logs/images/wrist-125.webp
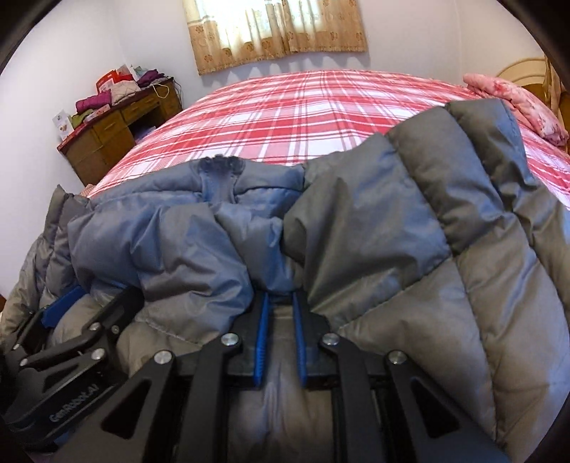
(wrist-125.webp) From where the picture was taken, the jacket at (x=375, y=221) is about 8 cm away.
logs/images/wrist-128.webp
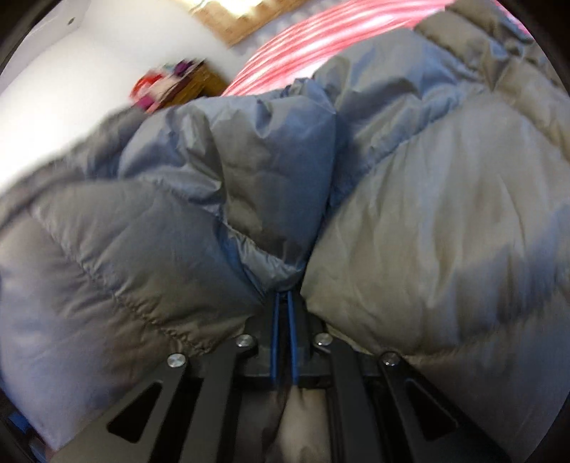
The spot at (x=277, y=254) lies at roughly 11 cm from the camera.
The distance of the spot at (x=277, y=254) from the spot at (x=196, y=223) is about 4 cm.
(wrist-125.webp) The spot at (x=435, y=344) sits 5 cm from the camera.
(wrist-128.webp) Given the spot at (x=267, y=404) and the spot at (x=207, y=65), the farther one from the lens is the spot at (x=207, y=65).
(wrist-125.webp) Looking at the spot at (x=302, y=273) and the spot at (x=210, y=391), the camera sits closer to the spot at (x=210, y=391).
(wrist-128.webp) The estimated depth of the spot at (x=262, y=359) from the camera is 7 cm.
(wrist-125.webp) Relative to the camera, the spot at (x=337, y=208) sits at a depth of 9 cm.
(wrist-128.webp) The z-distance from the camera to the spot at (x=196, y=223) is 10 cm.
